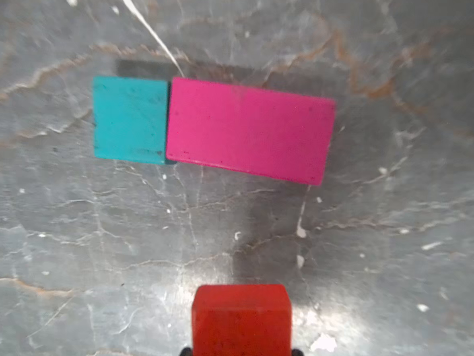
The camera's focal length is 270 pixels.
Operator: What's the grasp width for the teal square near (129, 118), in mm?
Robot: 30 mm
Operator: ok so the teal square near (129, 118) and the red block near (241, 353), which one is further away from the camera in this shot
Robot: the teal square
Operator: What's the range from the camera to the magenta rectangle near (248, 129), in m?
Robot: 0.101 m
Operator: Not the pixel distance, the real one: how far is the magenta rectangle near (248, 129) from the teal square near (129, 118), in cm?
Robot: 4.7 cm
